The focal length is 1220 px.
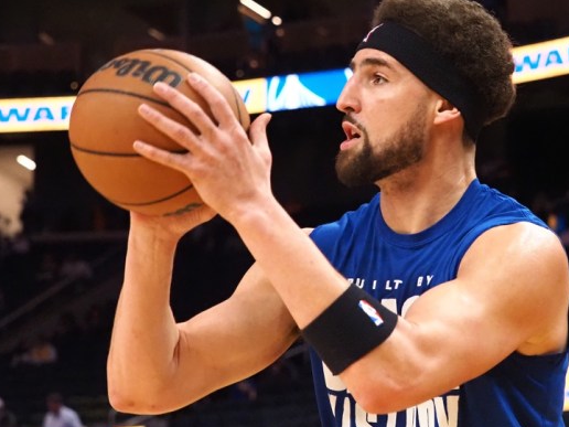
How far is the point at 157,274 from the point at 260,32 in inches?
851

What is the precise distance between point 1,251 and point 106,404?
28.3 ft

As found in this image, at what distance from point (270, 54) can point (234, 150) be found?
1932 cm

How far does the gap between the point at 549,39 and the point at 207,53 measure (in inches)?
359

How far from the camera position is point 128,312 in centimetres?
266

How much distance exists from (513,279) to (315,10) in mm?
23306

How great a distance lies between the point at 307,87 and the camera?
2013 cm

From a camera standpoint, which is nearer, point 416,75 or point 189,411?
point 416,75

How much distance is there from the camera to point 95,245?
24556mm

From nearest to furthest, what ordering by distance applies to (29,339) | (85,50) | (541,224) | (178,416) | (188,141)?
(188,141) < (541,224) < (178,416) < (29,339) < (85,50)

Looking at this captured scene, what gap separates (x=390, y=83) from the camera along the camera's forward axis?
2.71 meters

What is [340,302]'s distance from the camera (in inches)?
87.4

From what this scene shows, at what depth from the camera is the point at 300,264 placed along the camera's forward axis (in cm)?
220

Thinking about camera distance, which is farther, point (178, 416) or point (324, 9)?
point (324, 9)

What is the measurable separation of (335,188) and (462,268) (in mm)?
22363

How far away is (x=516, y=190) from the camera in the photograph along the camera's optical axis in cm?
2250

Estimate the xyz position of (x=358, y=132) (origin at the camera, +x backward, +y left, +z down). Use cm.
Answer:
(-271, -16, -18)

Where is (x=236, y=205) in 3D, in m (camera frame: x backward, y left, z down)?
(-2.19, 0.09, -0.01)

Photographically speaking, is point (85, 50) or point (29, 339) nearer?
point (29, 339)

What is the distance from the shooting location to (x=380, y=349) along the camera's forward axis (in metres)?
2.22

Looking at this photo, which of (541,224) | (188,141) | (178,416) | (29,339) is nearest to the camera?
(188,141)

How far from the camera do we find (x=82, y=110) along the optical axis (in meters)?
2.47

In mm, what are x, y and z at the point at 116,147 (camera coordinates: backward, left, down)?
(-2343, 319, -126)
